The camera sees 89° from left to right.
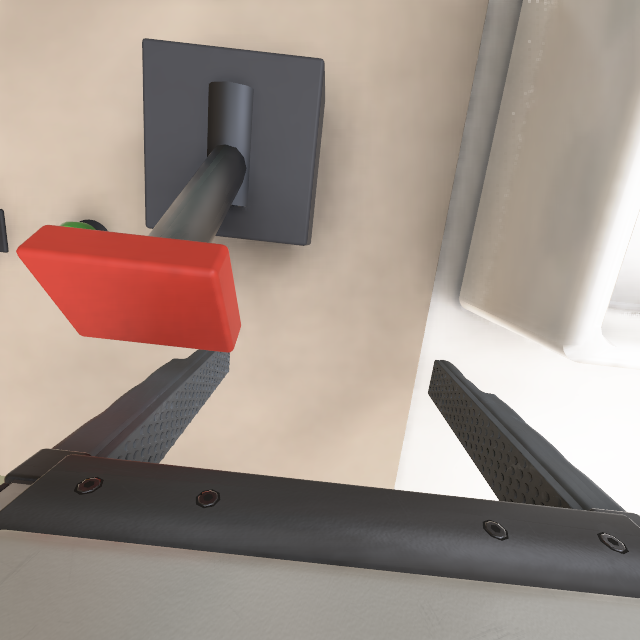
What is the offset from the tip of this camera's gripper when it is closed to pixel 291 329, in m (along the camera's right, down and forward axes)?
(-0.029, -0.022, 0.048)

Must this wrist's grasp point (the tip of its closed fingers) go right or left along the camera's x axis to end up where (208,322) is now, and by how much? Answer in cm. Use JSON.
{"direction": "left", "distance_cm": 4.2}

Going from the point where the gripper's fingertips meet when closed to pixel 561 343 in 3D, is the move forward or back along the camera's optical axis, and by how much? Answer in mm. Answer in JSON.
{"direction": "back", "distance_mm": 69}

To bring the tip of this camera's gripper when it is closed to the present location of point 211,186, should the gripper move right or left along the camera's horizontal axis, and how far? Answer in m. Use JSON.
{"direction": "left", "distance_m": 0.053}

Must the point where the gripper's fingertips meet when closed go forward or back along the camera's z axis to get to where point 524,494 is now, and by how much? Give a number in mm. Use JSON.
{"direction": "back", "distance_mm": 97}

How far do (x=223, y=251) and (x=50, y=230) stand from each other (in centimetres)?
5.0

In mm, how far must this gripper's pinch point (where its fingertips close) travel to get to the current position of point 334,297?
62

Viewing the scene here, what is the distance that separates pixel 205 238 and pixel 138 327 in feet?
0.13

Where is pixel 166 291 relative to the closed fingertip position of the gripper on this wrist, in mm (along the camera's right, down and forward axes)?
(-51, -37, -114)

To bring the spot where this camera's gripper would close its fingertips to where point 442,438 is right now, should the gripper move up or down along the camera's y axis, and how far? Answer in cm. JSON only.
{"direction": "down", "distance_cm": 7.3}

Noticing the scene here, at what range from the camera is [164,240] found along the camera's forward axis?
0.09 meters

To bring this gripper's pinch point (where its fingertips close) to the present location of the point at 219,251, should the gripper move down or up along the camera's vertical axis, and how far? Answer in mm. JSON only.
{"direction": "up", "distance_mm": 49}

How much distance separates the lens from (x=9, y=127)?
0.736 ft

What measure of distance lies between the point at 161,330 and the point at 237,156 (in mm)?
101

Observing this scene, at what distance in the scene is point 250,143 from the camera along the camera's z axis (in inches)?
6.52

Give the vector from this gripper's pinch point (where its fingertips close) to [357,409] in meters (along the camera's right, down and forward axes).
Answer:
(0.025, 0.046, 0.063)

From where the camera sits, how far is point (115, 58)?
21.3 cm

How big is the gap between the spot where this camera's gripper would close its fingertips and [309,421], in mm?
89

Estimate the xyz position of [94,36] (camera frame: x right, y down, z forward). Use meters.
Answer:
(-0.147, -0.185, 0.210)

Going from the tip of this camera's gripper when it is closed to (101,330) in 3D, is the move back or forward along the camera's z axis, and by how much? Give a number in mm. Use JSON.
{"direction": "back", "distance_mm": 97}
